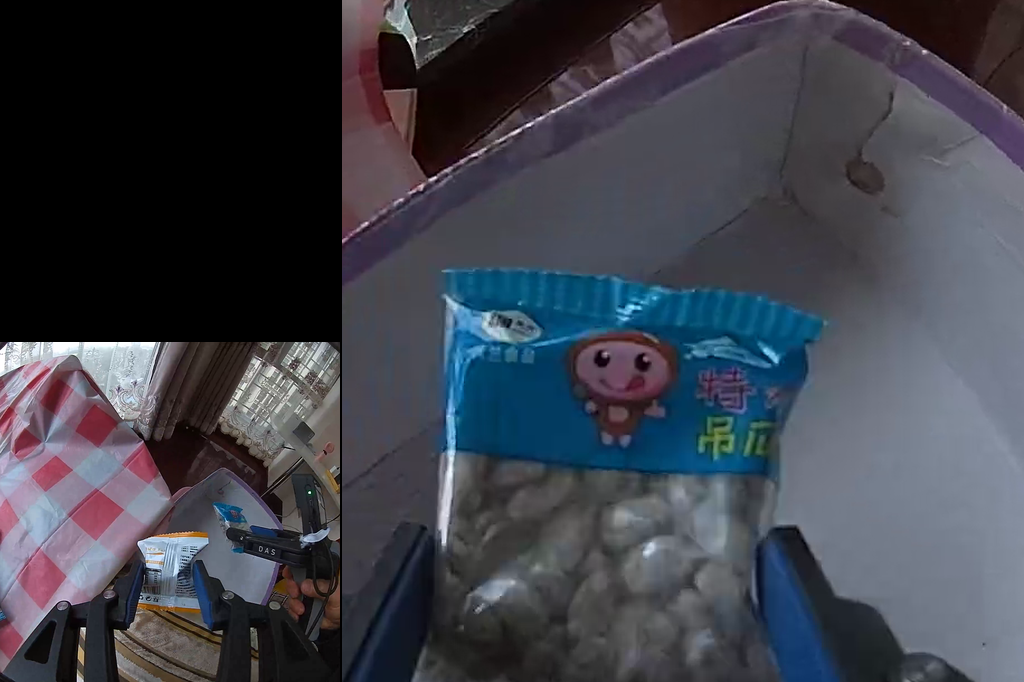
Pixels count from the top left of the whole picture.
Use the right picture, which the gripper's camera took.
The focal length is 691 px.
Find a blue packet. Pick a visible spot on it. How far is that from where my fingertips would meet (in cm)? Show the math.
Where the fingertips would meet: pixel (603, 553), depth ≈ 12.9 cm
Blue packet: pixel (607, 500), depth ≈ 12.1 cm
Ahead = object depth - fingertip depth = 12.1 - 12.9 = -0.8 cm
Right of the fingertips ≈ 0.1 cm
Down from the fingertips ≈ -1.2 cm
Total distance = √(ahead² + right² + down²) = √((-0.8)² + 0.1² + (-1.2)²) = 1.4 cm
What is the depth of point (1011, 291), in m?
0.214
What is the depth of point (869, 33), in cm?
18.5
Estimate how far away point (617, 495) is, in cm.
12.1
